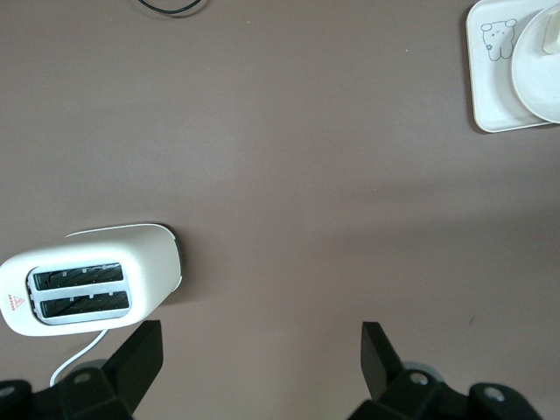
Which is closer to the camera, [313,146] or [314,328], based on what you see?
[313,146]

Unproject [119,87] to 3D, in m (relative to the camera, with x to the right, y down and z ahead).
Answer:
(-0.290, -0.225, 0.598)

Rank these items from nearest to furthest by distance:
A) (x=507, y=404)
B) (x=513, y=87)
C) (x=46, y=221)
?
(x=507, y=404), (x=513, y=87), (x=46, y=221)

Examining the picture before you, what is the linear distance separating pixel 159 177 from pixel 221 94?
0.187 meters

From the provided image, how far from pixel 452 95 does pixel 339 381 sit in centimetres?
57.7

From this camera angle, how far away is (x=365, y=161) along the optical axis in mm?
611

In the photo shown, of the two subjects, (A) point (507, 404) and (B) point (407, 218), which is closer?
(A) point (507, 404)

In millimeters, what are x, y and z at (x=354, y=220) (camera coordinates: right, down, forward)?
(133, 12, 625)

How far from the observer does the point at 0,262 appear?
0.642 m

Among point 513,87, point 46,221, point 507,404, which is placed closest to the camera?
point 507,404

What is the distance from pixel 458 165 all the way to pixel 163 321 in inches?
24.61

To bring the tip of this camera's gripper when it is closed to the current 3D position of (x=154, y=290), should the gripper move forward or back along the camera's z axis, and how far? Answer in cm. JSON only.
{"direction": "forward", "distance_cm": 34.5}

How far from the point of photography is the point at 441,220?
2.046 feet

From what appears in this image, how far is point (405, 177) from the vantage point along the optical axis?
61.4cm

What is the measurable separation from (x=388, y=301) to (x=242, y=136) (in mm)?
411

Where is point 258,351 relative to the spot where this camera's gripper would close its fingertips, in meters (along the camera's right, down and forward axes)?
(-0.037, 0.206, 0.496)

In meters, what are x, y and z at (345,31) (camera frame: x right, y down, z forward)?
(0.108, -0.315, 0.583)

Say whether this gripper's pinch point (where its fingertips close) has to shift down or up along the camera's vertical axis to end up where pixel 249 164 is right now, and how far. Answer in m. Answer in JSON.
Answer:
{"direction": "up", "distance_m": 0.151}

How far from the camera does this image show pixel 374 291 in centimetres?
64.2

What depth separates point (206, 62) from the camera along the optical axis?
59.2cm

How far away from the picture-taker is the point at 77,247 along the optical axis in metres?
0.488

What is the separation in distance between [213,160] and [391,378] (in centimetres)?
54.8

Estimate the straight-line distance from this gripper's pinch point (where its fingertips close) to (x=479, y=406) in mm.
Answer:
97

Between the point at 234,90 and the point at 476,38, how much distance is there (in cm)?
42.6

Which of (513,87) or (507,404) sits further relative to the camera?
(513,87)

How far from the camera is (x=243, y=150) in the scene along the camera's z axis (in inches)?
24.06

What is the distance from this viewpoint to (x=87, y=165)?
617 millimetres
